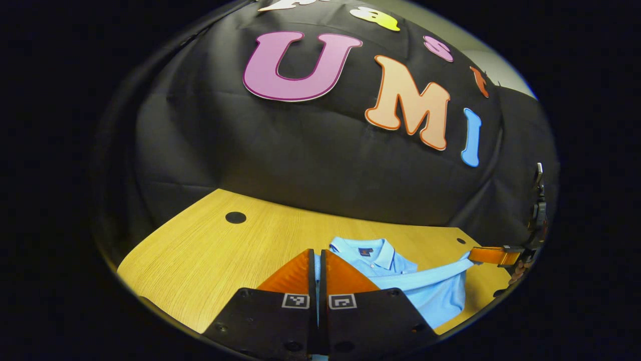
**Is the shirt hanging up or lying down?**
Lying down, partly spread out

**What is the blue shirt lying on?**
A light wood-look table

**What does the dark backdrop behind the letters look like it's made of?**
It looks like black fabric with some creases in it.

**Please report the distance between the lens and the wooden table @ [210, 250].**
0.218 m

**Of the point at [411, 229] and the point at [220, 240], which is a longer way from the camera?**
The point at [411, 229]

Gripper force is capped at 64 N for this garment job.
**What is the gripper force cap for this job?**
The gripper force is capped at 64 N.

